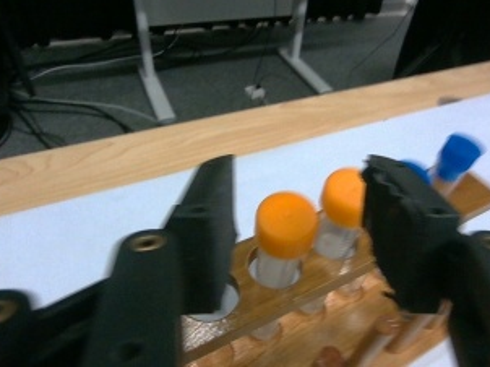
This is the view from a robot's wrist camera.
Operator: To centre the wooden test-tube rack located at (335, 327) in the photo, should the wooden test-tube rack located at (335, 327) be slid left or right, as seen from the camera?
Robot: left
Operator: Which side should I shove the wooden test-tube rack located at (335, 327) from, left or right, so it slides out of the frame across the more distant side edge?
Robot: right
